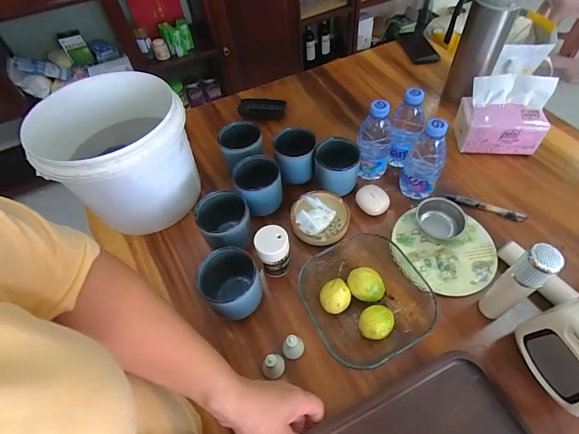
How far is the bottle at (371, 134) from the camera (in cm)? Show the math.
Opposite edges: (373, 100), (373, 180)
True span parallel to the image plane ≈ 14.7 cm
Span in the image = 180 − 100 = 80 px
Focal length ≈ 330 px
Distance from the camera = focal length × true span ÷ span in the image = 330 × 14.7 ÷ 80 = 60.6 cm
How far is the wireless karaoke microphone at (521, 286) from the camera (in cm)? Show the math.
Opposite edges: (479, 312), (557, 249)
True span parallel to the image plane ≈ 12.9 cm
Span in the image = √((557 − 479)² + (312 − 249)²) = 100 px
Distance from the camera = focal length × true span ÷ span in the image = 330 × 12.9 ÷ 100 = 42.6 cm
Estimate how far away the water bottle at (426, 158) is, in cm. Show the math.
Opposite edges: (442, 118), (409, 198)
True span parallel to the image plane ≈ 15.2 cm
Span in the image = √((442 − 409)² + (198 − 118)²) = 87 px
Distance from the camera = focal length × true span ÷ span in the image = 330 × 15.2 ÷ 87 = 57.7 cm
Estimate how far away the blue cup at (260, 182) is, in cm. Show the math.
Opposite edges: (257, 154), (257, 216)
True span parallel to the image plane ≈ 11.2 cm
Span in the image = 216 − 154 = 62 px
Distance from the camera = focal length × true span ÷ span in the image = 330 × 11.2 ÷ 62 = 59.6 cm
